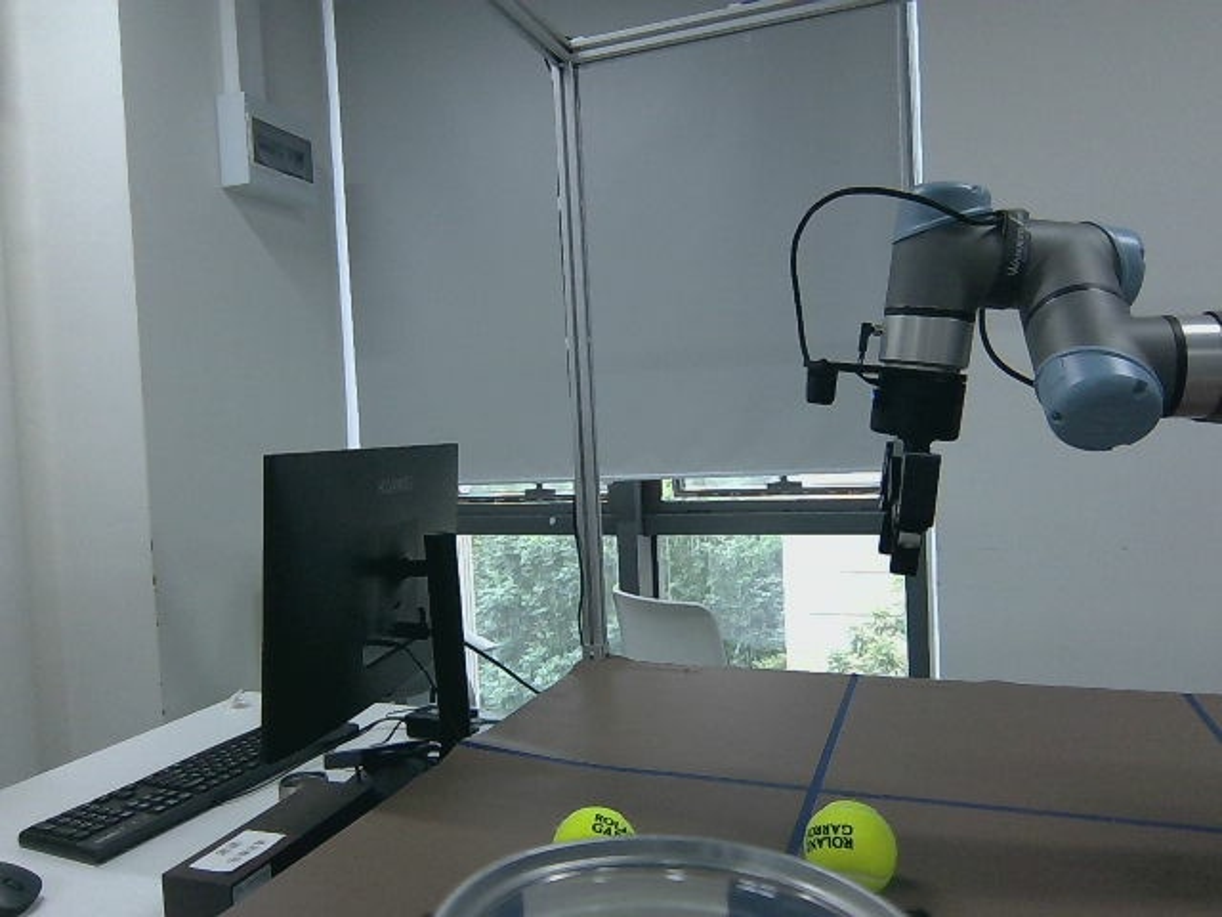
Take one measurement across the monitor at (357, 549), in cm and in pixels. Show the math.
Actual span ≈ 30.9 cm
Edges: (353, 450), (365, 707)
Span in the image = √((365 - 353)² + (707 - 450)²) = 257 px
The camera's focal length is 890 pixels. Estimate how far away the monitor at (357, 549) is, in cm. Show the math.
Depth = focal length × actual span / span in the image = 890 × 30.9 / 257 = 107.0 cm
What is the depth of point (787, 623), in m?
2.698
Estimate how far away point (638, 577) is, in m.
2.772
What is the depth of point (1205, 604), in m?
2.017
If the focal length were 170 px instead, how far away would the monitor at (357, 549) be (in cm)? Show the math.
Depth = focal length × actual span / span in the image = 170 × 30.9 / 257 = 20.4 cm
